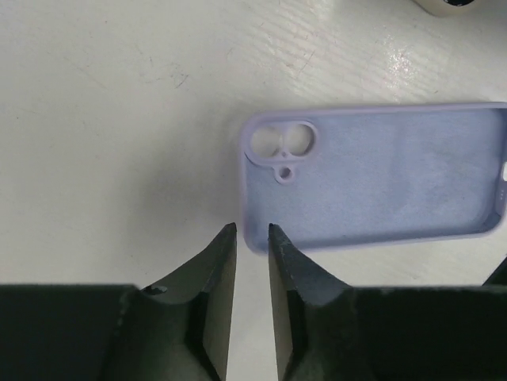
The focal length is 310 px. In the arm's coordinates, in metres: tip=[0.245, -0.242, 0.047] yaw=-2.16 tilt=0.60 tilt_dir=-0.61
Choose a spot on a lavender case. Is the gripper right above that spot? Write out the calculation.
Lavender case: at (361, 175)
Where the gripper would land: (251, 207)
Gap right in the picture ≈ 0.064 m
Gap up in the picture ≈ 0.020 m
Picture right, in the arm's axes = (cos(yaw), sin(yaw)) = (cos(-2.16), sin(-2.16)) = (-0.556, -0.831)
Picture up, in the arm's axes = (-sin(yaw), cos(yaw)) = (0.831, -0.556)
Move = gap right × picture right + gap up × picture up = 0.064 × (-0.556, -0.831) + 0.020 × (0.831, -0.556) = (-0.019, -0.064) m
Target = tip + move = (0.245, -0.242) + (-0.019, -0.064) = (0.226, -0.306) m
Distance to move = √((-0.019)² + (-0.064)²) = 0.067 m
Lined up (within 0.02 m)? 0.067 ≥ 0.02, so no
